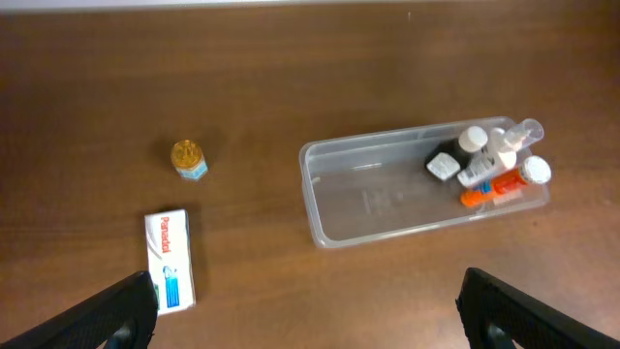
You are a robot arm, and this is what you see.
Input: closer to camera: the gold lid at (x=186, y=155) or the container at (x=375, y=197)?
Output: The gold lid, by the look of it.
